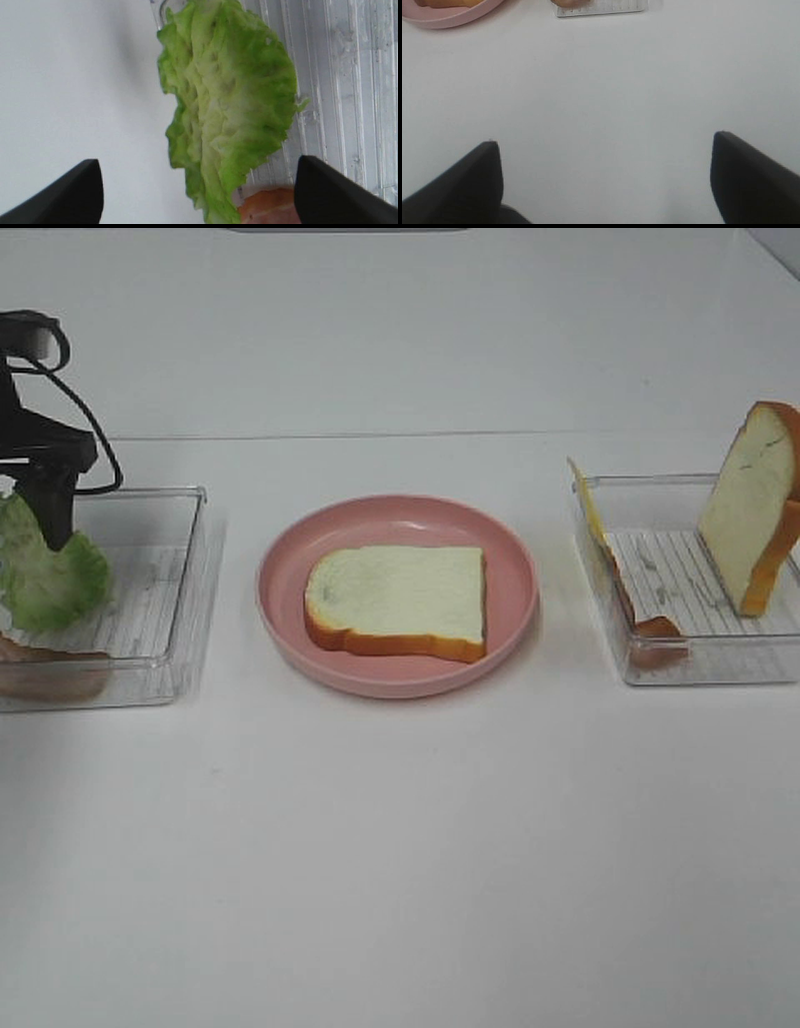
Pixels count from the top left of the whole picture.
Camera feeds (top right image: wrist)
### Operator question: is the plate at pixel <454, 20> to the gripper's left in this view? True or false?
True.

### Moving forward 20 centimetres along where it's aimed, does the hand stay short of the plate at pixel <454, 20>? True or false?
True.

